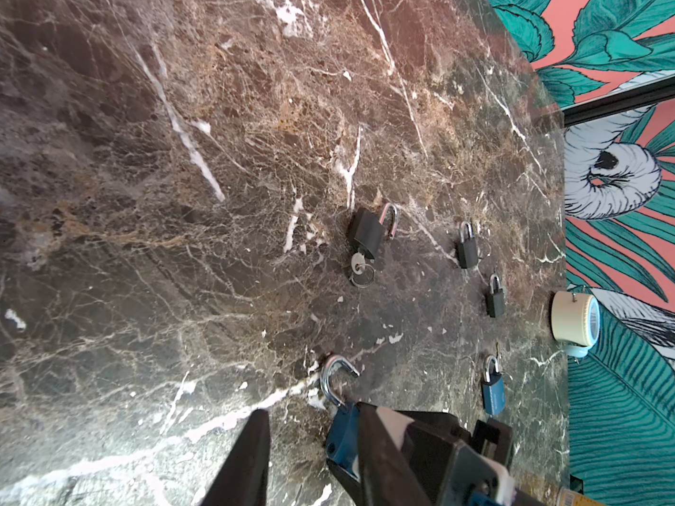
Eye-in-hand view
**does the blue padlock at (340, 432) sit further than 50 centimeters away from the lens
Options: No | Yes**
No

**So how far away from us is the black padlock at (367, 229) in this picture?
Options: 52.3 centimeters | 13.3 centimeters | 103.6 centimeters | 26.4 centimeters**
26.4 centimeters

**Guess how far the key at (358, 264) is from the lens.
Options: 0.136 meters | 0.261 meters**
0.261 meters

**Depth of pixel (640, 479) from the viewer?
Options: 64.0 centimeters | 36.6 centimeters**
64.0 centimeters

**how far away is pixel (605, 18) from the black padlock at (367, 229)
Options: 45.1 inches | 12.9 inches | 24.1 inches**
24.1 inches

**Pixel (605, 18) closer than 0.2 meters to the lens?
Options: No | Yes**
No

